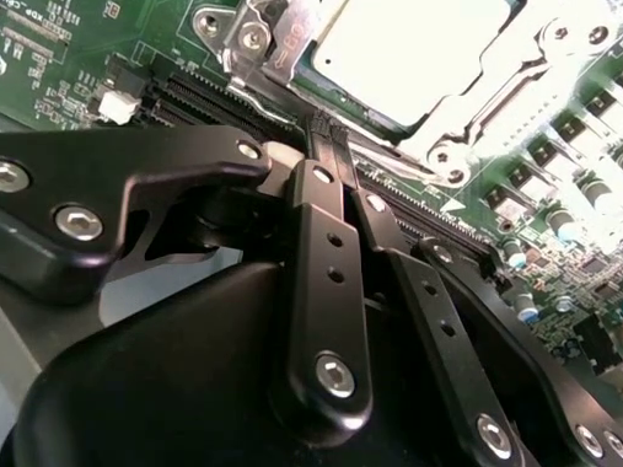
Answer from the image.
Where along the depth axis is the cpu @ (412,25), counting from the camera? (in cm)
Approximately 13.3 cm.
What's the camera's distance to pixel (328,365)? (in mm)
72 mm, roughly.
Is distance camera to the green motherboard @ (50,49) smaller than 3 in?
no
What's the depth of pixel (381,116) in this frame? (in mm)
I'd estimate 154 mm.
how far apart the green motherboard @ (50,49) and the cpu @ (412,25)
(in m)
The distance is about 0.107 m.
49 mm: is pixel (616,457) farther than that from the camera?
yes
